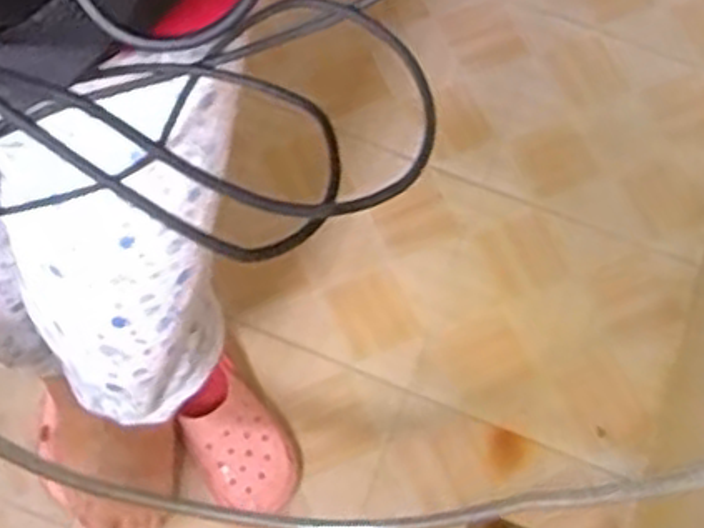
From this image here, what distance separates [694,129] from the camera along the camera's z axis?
1.340 metres

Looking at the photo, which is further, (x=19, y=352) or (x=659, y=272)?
(x=659, y=272)

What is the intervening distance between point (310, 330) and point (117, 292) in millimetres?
602

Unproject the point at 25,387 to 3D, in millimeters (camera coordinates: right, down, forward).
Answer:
(-379, 143, 1148)

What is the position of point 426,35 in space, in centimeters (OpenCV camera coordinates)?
(9.9, -30.6, 133.9)

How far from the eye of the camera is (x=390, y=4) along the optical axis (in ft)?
4.477

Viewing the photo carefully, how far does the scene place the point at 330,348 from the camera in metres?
1.209

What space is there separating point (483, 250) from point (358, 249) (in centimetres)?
16.0

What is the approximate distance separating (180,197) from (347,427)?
0.634 metres

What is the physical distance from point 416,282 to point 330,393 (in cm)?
18.4

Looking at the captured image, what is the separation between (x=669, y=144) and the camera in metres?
1.326

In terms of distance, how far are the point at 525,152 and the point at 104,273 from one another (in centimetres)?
84.2

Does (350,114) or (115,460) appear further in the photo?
(350,114)

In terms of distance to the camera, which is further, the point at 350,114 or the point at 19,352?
the point at 350,114

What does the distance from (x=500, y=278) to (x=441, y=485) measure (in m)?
0.274

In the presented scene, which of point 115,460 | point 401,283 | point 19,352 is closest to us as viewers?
point 19,352

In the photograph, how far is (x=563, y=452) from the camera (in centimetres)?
117.9

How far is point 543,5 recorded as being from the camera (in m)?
1.465

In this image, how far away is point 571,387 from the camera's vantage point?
121.8 centimetres

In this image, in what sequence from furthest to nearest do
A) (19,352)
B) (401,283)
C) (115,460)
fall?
(401,283)
(115,460)
(19,352)

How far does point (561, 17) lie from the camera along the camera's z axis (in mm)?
1454

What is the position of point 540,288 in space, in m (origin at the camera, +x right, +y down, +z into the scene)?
(0.235, 0.031, 1.264)

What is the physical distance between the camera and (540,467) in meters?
1.170
